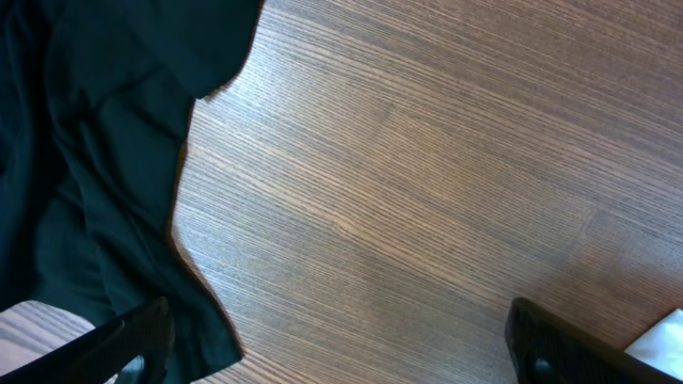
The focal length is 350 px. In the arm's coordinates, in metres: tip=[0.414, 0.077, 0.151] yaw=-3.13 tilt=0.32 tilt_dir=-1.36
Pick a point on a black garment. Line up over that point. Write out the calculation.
Black garment: pixel (110, 62)
Spot straight below the gripper: (355, 206)
Error right in the image ≈ -0.170 m
Error up in the image ≈ 0.100 m
Image right, in the arm's axes = (cos(yaw), sin(yaw)) = (cos(-3.13), sin(-3.13)) = (-1.000, -0.012)
Image up, in the arm's axes = (-sin(yaw), cos(yaw)) = (0.012, -1.000)
Move = error right · image right + error up · image up = -0.170 · (-1.000, -0.012) + 0.100 · (0.012, -1.000) = (0.171, -0.098) m
New position = tip + move = (0.414, 0.077) + (0.171, -0.098) = (0.585, -0.021) m
Distance to move = √(0.171² + (-0.098)²) = 0.197 m
Lined up before moving (within 0.02 m)? 0.197 ≥ 0.02, so no
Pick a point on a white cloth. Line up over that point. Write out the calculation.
White cloth: pixel (655, 348)
Spot straight below the gripper: (355, 206)
Error right in the image ≈ 0.227 m
Error up in the image ≈ -0.104 m
Image right, in the arm's axes = (cos(yaw), sin(yaw)) = (cos(-3.13), sin(-3.13)) = (-1.000, -0.012)
Image up, in the arm's axes = (-sin(yaw), cos(yaw)) = (0.012, -1.000)
Move = error right · image right + error up · image up = 0.227 · (-1.000, -0.012) + (-0.104) · (0.012, -1.000) = (-0.228, 0.101) m
New position = tip + move = (0.414, 0.077) + (-0.228, 0.101) = (0.186, 0.178) m
Distance to move = √((-0.228)² + 0.101²) = 0.249 m
Lined up before moving (within 0.02 m)? 0.249 ≥ 0.02, so no
